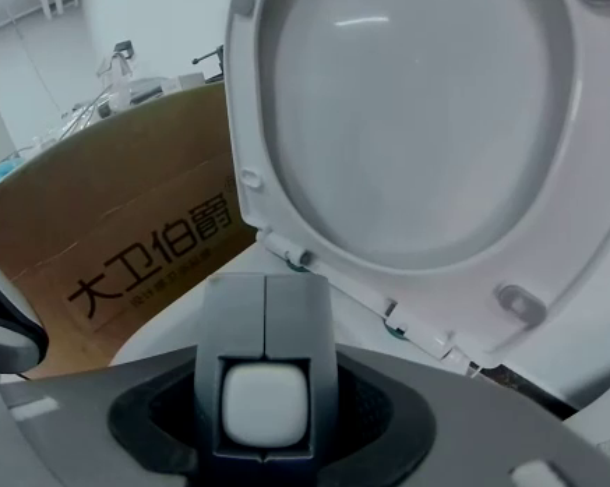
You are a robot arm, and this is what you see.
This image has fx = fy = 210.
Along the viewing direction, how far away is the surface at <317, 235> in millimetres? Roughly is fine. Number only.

235

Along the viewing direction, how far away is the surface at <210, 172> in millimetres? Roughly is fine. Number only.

348

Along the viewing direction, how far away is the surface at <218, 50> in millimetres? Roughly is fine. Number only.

359

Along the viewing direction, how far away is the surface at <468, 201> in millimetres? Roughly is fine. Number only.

137

